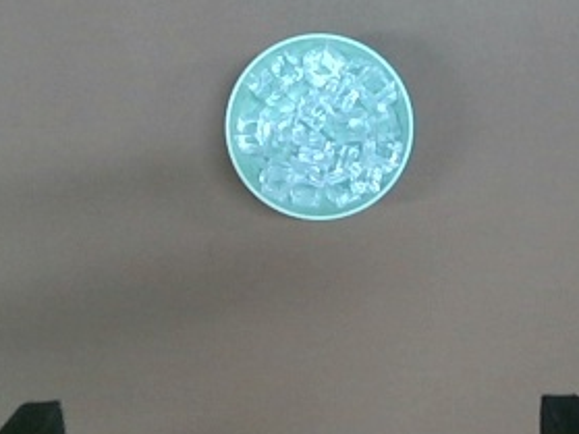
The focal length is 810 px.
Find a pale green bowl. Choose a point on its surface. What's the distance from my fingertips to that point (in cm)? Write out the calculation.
Where the fingertips would meet: at (304, 412), depth ≈ 16.4 cm
Pale green bowl: at (243, 104), depth ≈ 58.0 cm
Forward = object depth − fingertip depth = 58.0 − 16.4 = 41.6 cm
Right of the fingertips ≈ -7.1 cm
Down from the fingertips ≈ -7.0 cm
Distance = √(forward² + right² + down²) = √(41.6² + (-7.1)² + (-7.0)²) = 42.8 cm
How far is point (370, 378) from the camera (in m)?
0.653
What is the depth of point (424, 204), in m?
0.638
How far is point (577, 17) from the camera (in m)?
0.623
